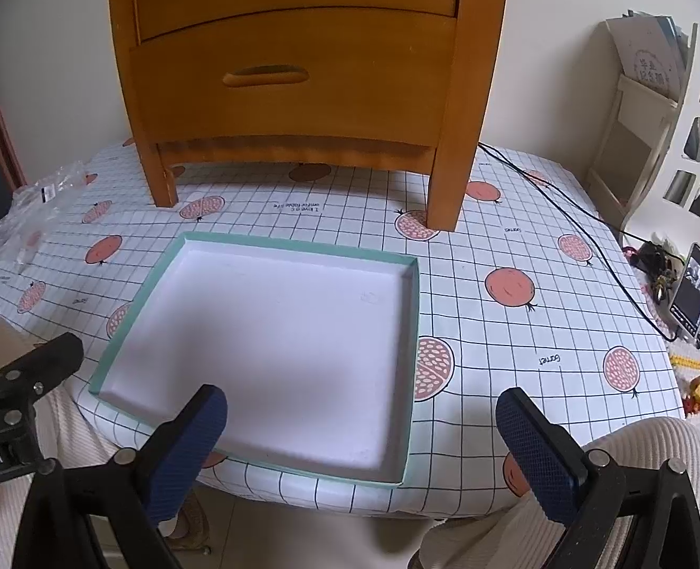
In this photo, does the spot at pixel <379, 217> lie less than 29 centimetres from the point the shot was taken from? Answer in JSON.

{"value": false}

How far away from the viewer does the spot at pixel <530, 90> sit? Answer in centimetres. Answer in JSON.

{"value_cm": 52}

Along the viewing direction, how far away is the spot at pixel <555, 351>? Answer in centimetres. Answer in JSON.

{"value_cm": 29}

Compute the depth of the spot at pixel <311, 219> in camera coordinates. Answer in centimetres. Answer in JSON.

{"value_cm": 44}

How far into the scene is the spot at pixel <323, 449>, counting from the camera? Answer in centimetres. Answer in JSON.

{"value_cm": 24}

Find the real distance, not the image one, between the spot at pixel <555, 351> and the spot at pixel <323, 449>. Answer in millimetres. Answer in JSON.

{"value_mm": 249}

